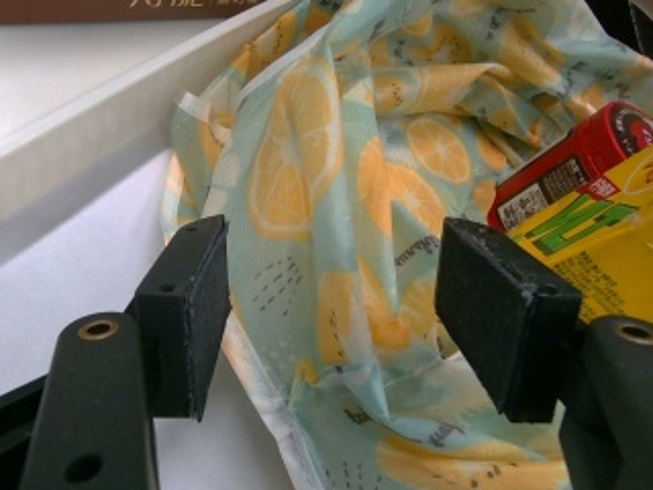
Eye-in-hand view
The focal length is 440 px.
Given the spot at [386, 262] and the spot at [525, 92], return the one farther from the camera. the spot at [525, 92]
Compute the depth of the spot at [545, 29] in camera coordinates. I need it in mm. 254 mm
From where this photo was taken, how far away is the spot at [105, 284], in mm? 145 mm
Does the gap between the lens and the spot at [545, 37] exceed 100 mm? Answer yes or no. yes
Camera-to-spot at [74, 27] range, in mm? 183 mm
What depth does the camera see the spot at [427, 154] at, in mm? 261 mm
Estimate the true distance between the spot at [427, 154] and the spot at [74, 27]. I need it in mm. 190 mm
